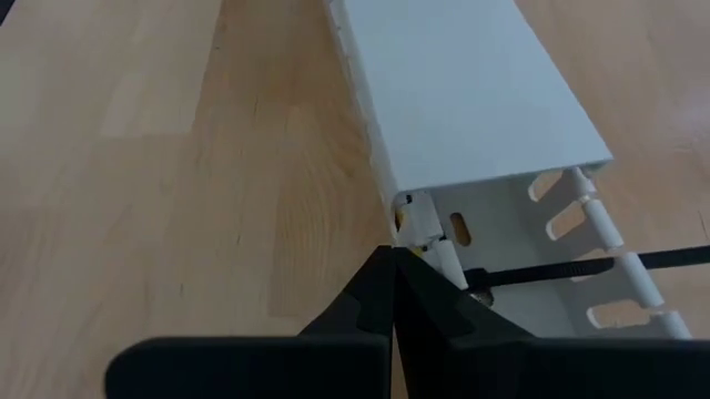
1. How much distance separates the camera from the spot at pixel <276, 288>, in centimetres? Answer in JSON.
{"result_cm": 13.0}
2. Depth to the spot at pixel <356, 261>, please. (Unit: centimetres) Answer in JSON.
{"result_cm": 13.3}
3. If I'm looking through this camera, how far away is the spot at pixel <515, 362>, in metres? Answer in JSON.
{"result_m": 0.037}
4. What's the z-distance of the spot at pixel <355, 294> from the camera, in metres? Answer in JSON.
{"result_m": 0.074}
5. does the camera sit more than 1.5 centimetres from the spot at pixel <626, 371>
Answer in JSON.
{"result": true}
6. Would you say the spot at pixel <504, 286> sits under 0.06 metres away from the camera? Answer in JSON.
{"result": false}
